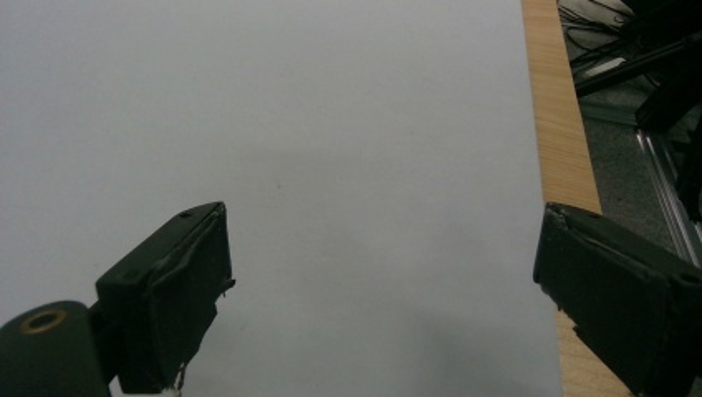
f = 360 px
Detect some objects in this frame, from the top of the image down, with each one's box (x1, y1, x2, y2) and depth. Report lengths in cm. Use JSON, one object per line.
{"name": "white paper sheet", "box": [0, 0, 560, 397], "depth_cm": 16.7}
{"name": "black cable", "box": [558, 5, 613, 31], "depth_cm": 152.1}
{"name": "black metal frame", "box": [575, 31, 702, 98], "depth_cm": 112.4}
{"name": "black cable", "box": [570, 38, 631, 68], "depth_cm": 138.4}

